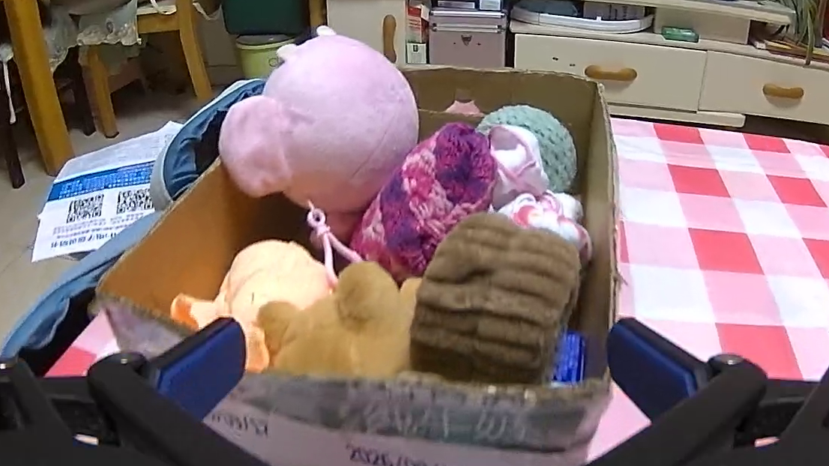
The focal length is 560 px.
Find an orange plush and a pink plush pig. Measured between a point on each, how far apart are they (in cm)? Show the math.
Orange plush: at (267, 270), depth ≈ 26.1 cm
Pink plush pig: at (334, 122), depth ≈ 28.5 cm
Gap in the image plane ≈ 8.0 cm
Depth gap = 28.5 - 26.1 = 2.4 cm
Total distance = √(gap in the image plane² + depth gap²) = √(8.0² + 2.4²) = 8.4 cm
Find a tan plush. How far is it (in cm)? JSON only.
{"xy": [355, 331], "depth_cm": 19.6}
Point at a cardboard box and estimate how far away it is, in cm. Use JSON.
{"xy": [309, 426], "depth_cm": 18.2}
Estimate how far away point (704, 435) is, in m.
0.07
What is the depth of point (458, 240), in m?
0.18
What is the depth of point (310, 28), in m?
1.53
